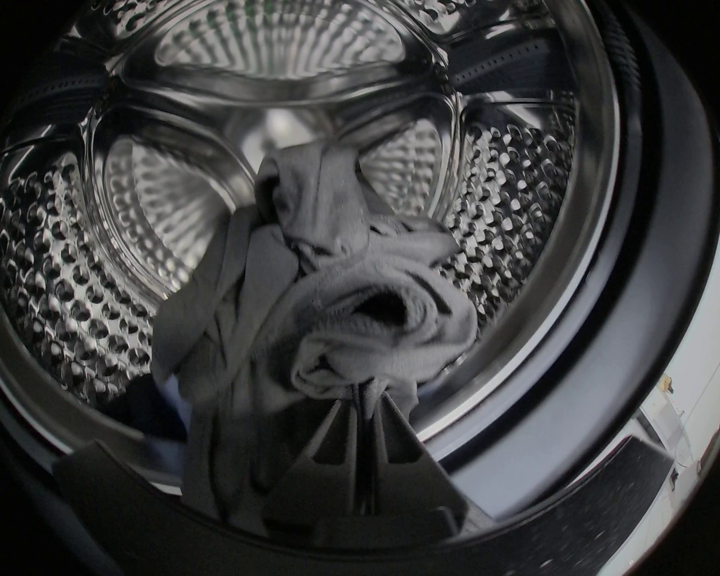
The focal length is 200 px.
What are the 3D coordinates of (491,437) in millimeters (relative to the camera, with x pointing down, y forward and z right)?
(90, 84, 80)

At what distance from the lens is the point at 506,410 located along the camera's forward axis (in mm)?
88

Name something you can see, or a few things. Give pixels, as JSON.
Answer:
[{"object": "drum", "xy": [81, 301]}]

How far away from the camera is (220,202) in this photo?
0.172 m

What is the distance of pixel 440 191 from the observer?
0.274 metres

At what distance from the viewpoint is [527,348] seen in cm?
9.6

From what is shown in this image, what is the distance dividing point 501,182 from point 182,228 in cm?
37.6

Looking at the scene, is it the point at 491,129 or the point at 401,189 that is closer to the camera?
the point at 491,129

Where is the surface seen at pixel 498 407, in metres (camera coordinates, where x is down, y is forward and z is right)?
(0.074, 0.092, 0.086)

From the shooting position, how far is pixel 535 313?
0.101m

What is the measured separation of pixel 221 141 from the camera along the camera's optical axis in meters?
0.133

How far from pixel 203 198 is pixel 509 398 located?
31.4cm

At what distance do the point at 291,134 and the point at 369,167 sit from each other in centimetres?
9.7

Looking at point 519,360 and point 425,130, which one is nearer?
point 519,360

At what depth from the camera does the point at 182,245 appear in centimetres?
18.2

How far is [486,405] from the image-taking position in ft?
0.316

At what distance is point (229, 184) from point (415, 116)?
9.31 inches

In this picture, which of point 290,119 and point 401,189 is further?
point 401,189
